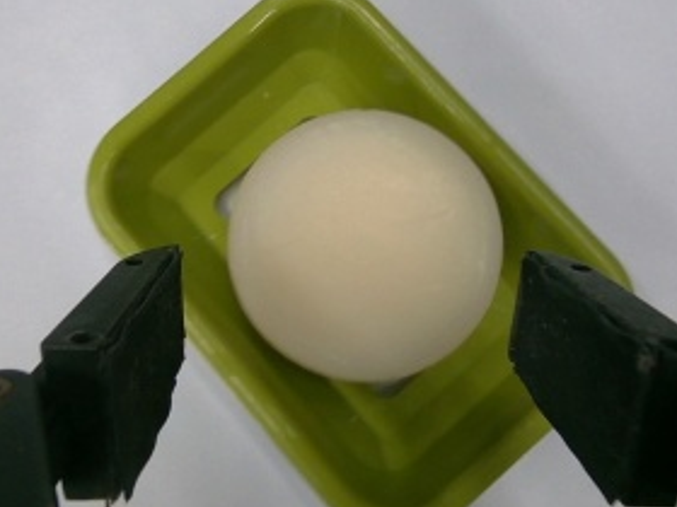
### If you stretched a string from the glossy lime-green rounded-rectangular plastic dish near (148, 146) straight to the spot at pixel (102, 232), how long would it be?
Around 26 millimeters.

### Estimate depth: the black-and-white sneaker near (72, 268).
I'd need a view that shows the black-and-white sneaker, and this one doesn't.

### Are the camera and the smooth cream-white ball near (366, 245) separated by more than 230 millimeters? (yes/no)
no

